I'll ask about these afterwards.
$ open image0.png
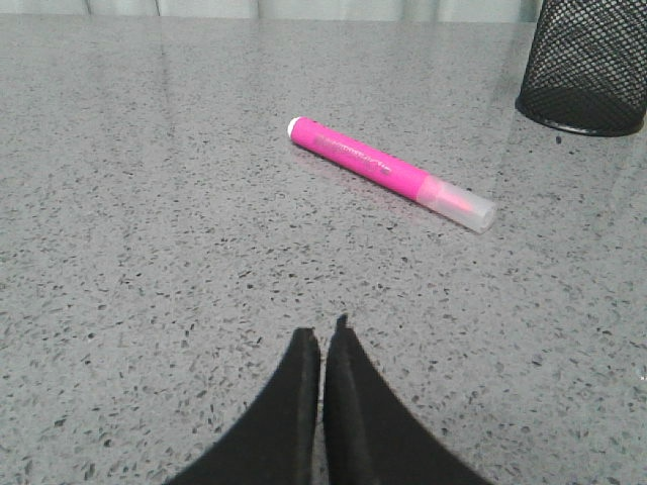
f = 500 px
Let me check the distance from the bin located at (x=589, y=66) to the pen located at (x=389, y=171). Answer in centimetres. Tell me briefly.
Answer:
Roughly 17.3 cm in a straight line.
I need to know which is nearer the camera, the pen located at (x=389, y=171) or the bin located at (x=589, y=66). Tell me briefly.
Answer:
Looks like the pen.
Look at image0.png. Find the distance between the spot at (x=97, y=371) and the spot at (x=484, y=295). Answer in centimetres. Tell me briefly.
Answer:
Roughly 14.2 cm in a straight line.
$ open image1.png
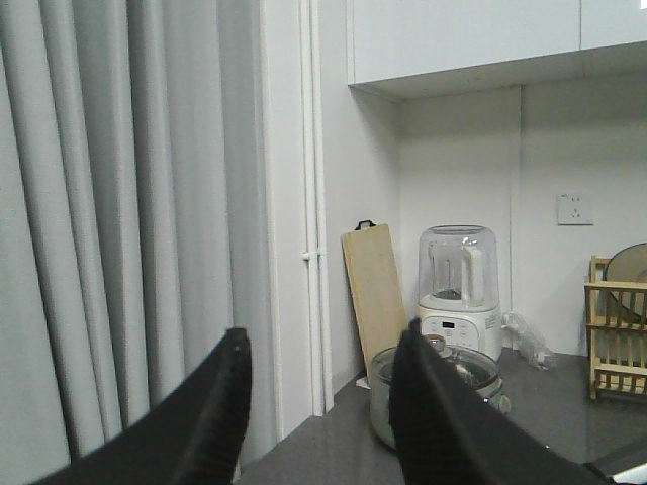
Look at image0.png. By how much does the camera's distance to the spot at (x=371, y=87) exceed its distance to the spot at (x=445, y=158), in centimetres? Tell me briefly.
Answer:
9.4 cm behind.
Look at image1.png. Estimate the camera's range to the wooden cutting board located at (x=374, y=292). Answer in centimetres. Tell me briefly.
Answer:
Around 128.0 cm.
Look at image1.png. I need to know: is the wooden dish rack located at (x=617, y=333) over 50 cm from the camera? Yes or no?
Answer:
Yes
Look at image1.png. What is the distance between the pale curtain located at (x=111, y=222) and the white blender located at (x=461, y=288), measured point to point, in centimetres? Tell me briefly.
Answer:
About 90.0 cm, straight-line.
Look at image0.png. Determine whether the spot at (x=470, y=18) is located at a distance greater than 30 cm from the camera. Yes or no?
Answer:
Yes
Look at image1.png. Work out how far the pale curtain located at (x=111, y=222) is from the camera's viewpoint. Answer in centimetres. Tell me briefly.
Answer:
Approximately 66.7 cm.
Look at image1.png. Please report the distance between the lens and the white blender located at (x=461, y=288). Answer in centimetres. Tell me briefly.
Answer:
Around 128.2 cm.
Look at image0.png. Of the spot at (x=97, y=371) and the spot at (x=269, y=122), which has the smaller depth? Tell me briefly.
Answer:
The spot at (x=97, y=371), it seems.
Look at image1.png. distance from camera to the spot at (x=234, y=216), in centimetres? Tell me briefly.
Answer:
The camera is 88.4 cm from the spot at (x=234, y=216).
